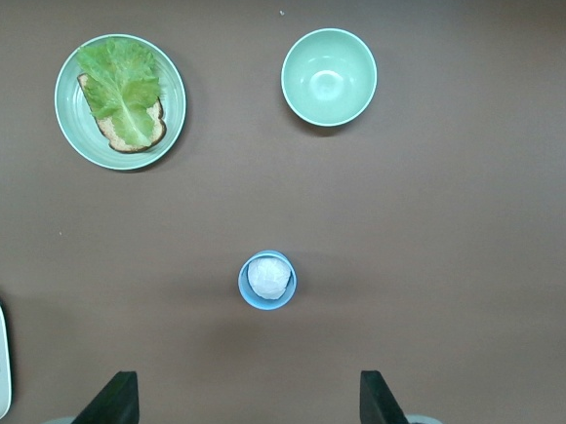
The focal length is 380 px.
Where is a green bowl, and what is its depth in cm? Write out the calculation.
Location: (328, 67)
Edges: (328, 28), (328, 126)
Size in the image = 126 - 28 = 98 px
Actual size ≈ 13.5 cm
Depth = focal length · actual size / size in the image = 380 · 13.5 / 98 = 52.3 cm
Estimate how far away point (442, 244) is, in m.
0.608
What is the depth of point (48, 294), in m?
0.626
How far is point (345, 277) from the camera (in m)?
0.617
